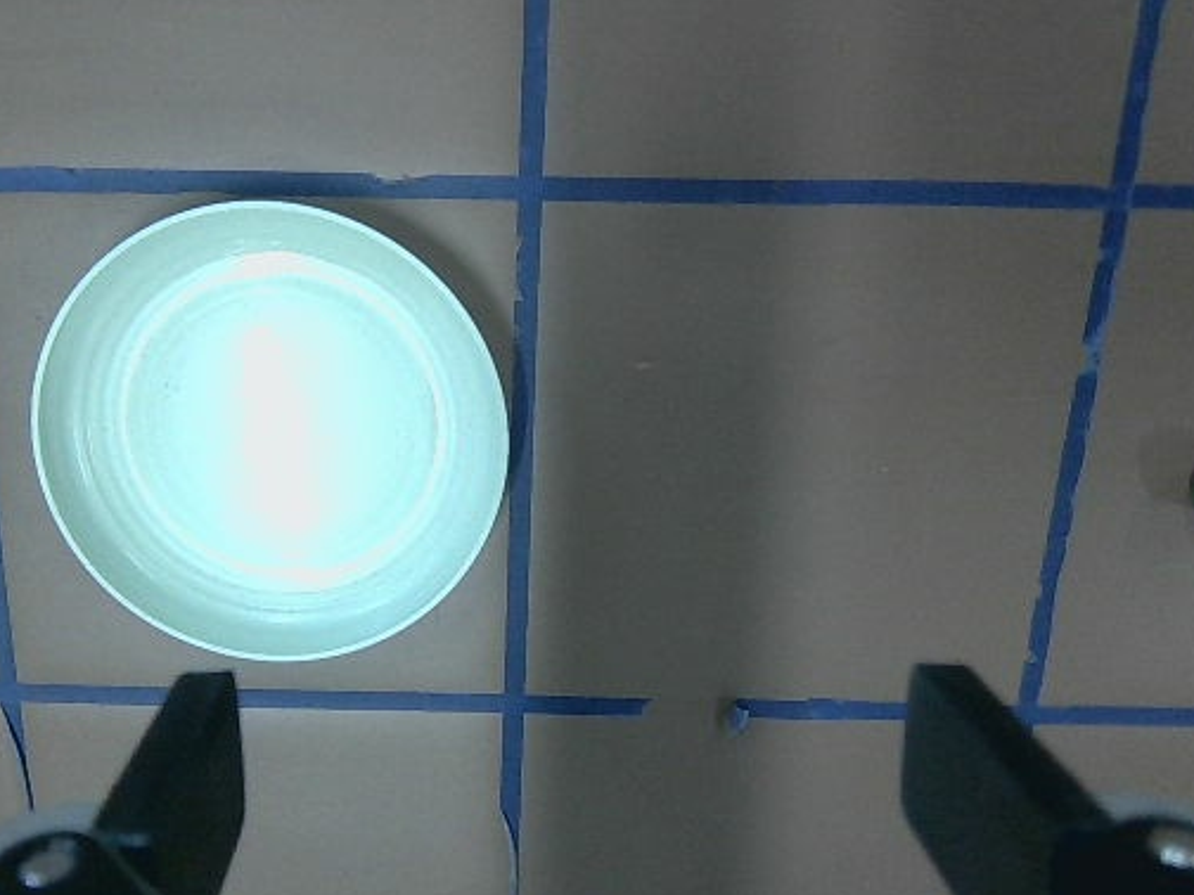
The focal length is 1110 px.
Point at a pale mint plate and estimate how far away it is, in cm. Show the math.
Location: (271, 427)
Edge pixels: (31, 432), (508, 432)
Span in pixels = 508 − 31 = 477 px
Physical span ≈ 19.6 cm
Distance = focal length × physical span ÷ span in pixels = 1110 × 19.6 ÷ 477 = 45.6 cm
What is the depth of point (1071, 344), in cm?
46.6
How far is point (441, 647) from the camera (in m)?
0.510
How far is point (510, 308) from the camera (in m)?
0.465
